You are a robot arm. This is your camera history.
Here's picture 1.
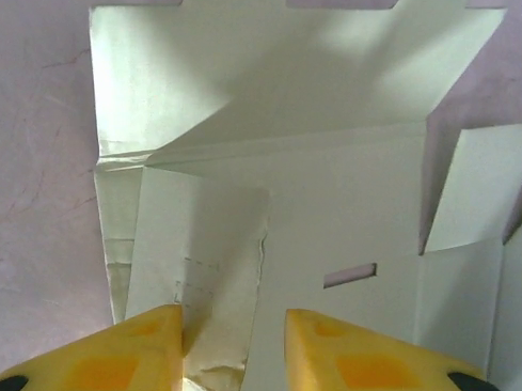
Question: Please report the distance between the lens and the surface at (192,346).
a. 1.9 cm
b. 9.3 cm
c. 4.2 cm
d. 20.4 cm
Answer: b.

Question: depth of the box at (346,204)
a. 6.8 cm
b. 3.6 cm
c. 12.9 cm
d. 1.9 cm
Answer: c.

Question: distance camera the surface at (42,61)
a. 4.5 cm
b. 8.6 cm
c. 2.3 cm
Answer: b.

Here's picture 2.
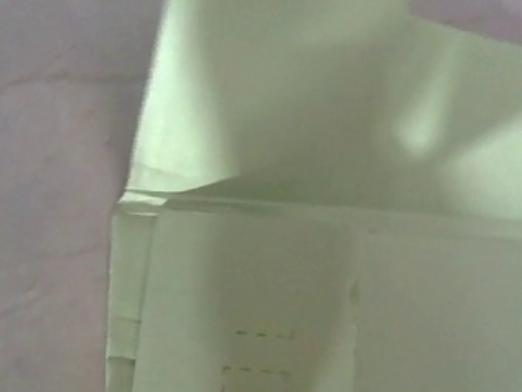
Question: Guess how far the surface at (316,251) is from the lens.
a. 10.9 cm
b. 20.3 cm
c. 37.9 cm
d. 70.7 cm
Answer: a.

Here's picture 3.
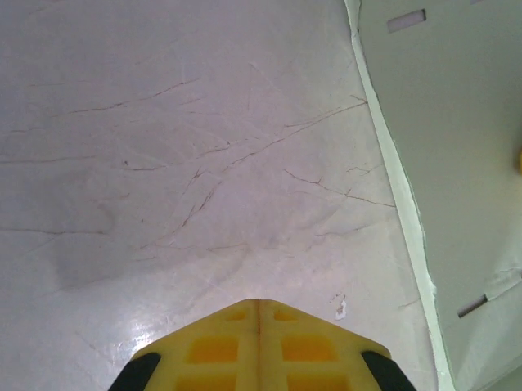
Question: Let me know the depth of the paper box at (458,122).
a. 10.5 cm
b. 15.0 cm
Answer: b.

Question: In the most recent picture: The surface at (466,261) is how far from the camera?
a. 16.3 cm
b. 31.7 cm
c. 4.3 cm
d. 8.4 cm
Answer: a.

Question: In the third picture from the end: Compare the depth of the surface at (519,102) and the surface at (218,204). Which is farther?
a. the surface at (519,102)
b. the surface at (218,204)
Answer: a.

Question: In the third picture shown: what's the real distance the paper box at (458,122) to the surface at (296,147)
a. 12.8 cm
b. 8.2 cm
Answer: b.

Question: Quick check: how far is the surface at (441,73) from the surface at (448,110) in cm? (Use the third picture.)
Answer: 1.7 cm

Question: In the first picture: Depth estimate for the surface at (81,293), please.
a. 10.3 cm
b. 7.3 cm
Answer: a.

